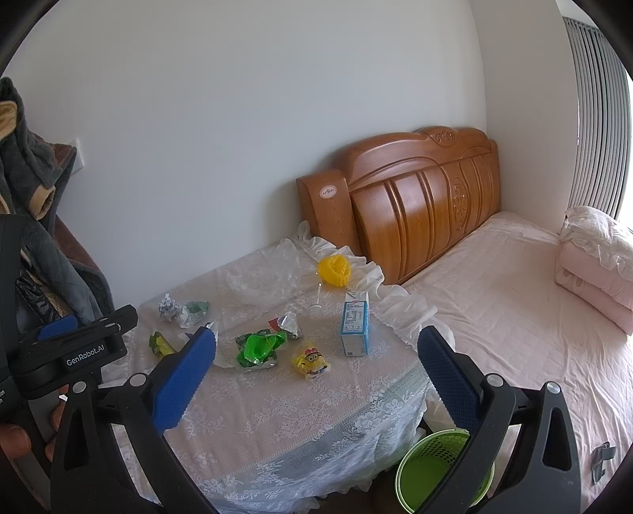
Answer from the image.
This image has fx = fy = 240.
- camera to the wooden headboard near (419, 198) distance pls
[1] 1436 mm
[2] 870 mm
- 2
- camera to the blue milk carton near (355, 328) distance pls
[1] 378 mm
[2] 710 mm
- 1
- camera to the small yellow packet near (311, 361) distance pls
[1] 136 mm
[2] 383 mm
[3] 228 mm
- 2
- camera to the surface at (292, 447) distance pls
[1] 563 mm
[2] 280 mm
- 2
